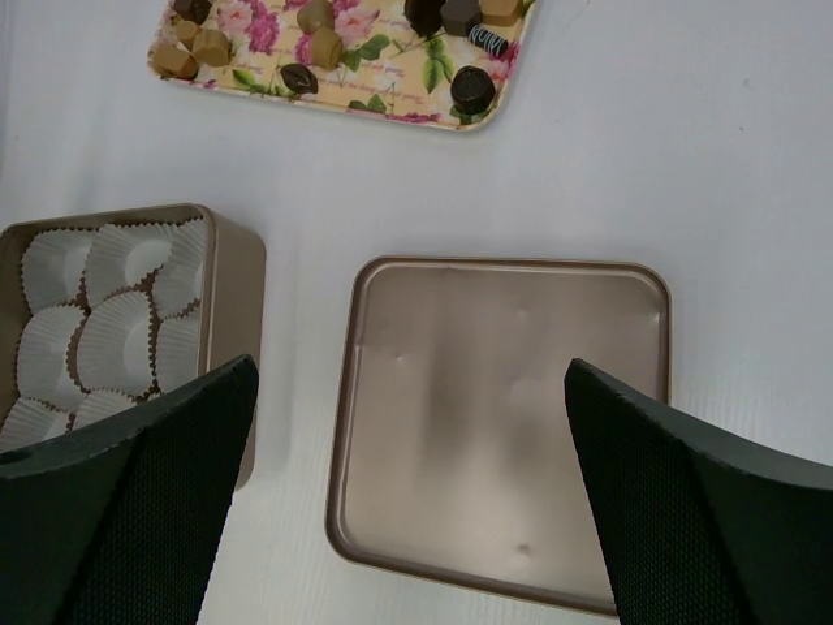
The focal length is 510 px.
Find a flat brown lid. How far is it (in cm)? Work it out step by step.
Position in the image: (508, 430)
Edges: (476, 589), (522, 260)
Size in pixels = √((522 − 476)² + (589 − 260)²) = 332 px
True size ≈ 18.9 cm
Depth = focal length × true size / size in pixels = 510 × 18.9 / 332 = 29.0 cm
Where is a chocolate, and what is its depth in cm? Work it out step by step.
Position in the image: (471, 89)
Edges: (461, 113), (482, 70)
Size in pixels = √((482 − 461)² + (113 − 70)²) = 48 px
True size ≈ 2.9 cm
Depth = focal length × true size / size in pixels = 510 × 2.9 / 48 = 30.8 cm
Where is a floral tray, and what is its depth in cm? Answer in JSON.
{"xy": [365, 94], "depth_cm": 35.5}
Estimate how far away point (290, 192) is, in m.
0.362
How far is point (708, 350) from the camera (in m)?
0.270
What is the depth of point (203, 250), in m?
0.333
